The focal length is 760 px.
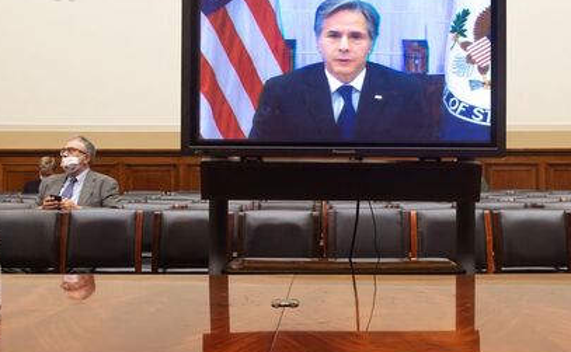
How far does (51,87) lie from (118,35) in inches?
42.3

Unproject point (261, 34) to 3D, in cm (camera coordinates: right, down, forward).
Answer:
(-6, -37, 202)

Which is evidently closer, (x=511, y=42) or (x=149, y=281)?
(x=149, y=281)

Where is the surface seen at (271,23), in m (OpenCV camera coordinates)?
(-0.03, -0.40, 2.02)

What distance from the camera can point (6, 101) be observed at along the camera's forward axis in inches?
391

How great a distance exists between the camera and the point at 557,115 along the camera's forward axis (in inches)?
378

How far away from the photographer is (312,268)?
2.10 metres

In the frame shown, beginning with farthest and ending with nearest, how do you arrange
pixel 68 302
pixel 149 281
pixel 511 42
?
pixel 511 42, pixel 149 281, pixel 68 302

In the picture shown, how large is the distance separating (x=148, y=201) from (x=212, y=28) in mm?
3980

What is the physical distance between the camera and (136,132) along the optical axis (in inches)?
390

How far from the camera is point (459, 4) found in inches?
78.8

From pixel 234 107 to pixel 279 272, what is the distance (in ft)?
1.55

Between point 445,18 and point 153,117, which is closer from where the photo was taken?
point 445,18

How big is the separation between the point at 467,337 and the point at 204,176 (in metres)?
1.08

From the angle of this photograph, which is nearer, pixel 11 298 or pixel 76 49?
pixel 11 298

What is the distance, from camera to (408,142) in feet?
6.53

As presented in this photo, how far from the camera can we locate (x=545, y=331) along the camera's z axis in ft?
3.86

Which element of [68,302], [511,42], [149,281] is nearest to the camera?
[68,302]

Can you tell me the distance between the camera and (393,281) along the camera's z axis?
5.90 feet

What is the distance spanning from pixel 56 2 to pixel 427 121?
8.82 metres

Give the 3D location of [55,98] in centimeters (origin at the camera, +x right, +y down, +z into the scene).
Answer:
(-290, -97, 993)

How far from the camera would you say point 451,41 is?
2.00 metres

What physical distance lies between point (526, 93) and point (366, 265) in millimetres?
8130
